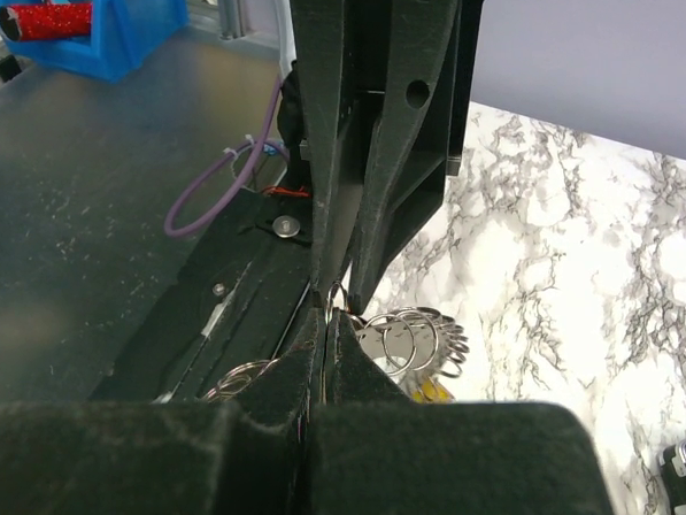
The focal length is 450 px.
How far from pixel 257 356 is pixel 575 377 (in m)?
0.30

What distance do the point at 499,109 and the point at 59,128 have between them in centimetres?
60.3

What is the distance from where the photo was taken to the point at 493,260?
1.619 feet

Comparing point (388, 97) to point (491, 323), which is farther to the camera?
point (491, 323)

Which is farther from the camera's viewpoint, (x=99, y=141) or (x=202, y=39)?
(x=202, y=39)

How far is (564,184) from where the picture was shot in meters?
0.58

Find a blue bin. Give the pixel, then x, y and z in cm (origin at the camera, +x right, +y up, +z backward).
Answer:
[105, 37], at (-30.6, 28.3, -58.1)

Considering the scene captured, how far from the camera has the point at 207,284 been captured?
0.45 meters

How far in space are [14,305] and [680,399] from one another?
629 millimetres

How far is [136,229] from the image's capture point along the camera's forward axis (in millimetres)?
486

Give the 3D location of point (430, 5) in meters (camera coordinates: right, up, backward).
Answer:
(0.028, 0.081, -0.144)

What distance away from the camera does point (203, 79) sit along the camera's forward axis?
0.66m

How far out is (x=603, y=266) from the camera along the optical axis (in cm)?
49.8

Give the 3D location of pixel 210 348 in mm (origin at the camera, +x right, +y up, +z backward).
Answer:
(-120, -83, -409)

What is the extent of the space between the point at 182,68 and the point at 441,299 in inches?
20.20

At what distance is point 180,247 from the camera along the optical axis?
0.47m

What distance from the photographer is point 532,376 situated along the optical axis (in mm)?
414

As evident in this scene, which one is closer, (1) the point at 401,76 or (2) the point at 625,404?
(1) the point at 401,76
